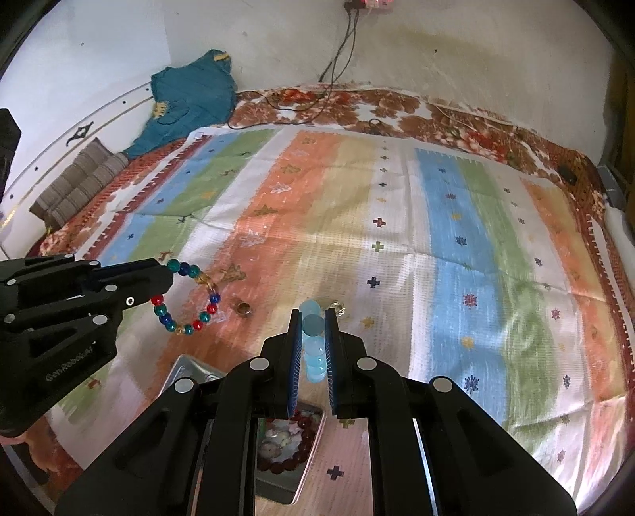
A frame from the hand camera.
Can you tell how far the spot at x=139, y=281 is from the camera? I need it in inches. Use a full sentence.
In this image, the depth of the spot at x=139, y=281 is roughly 4.4 inches.
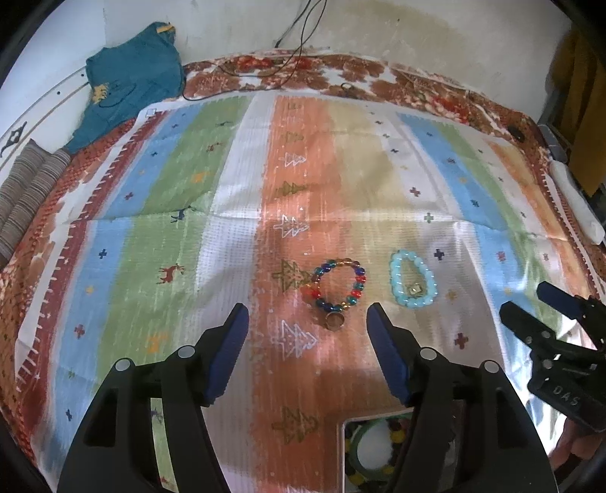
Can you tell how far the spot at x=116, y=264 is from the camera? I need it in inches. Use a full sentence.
In this image, the depth of the spot at x=116, y=264 is roughly 8.9 inches.
